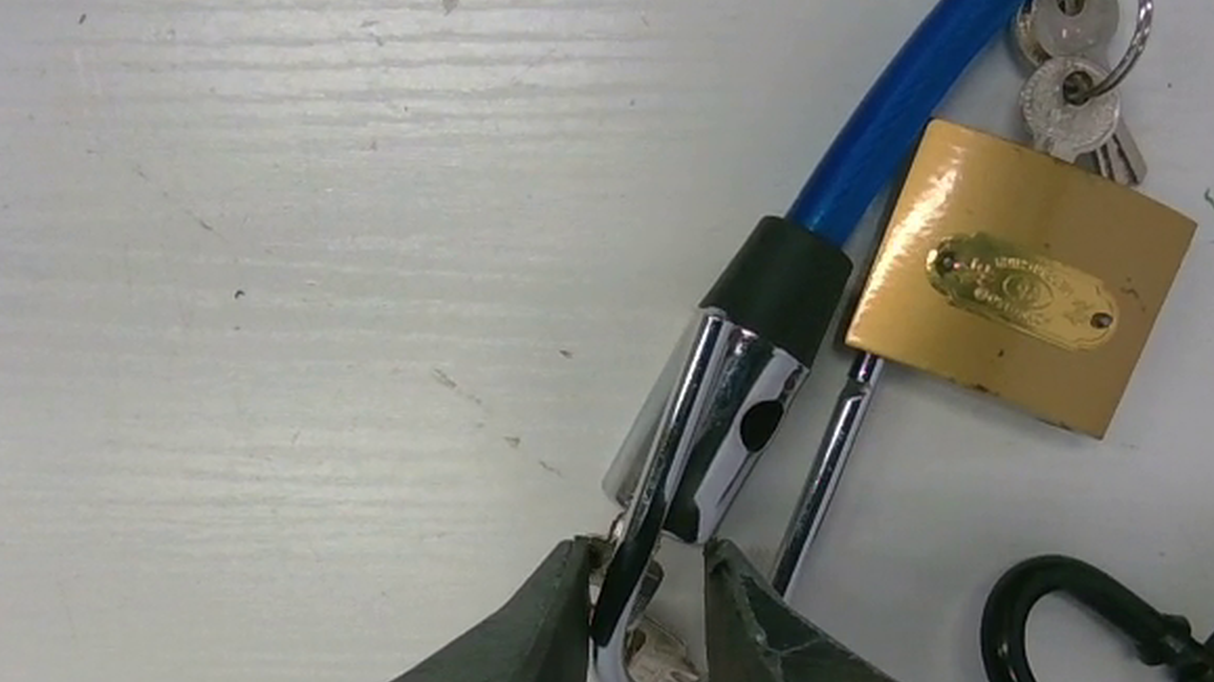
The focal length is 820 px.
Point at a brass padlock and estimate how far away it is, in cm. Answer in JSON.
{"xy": [1024, 271], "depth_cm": 15.0}
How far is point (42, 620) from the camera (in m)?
0.169
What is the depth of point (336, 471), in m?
0.167
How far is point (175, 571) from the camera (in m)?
0.168
